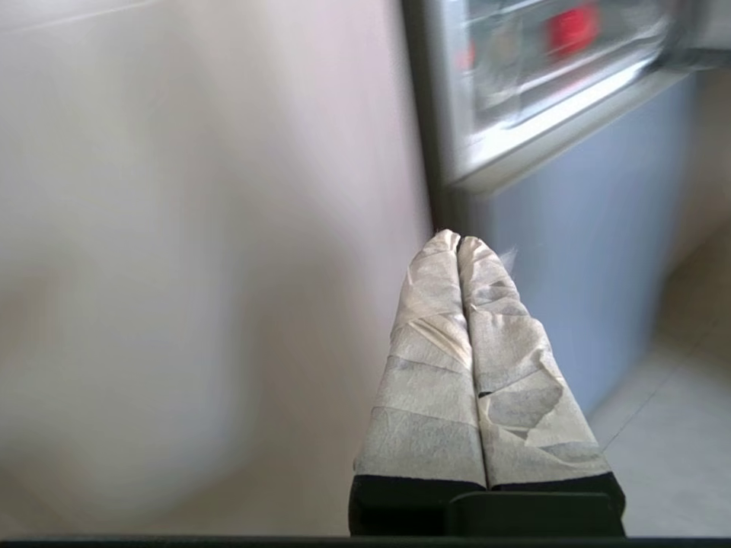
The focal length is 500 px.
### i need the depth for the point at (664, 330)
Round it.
Roughly 137 cm from the viewpoint.

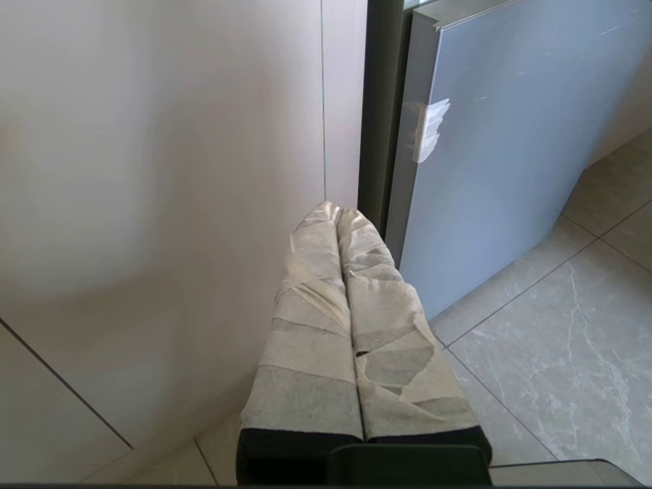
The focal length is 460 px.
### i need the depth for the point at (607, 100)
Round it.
Roughly 96 cm from the viewpoint.

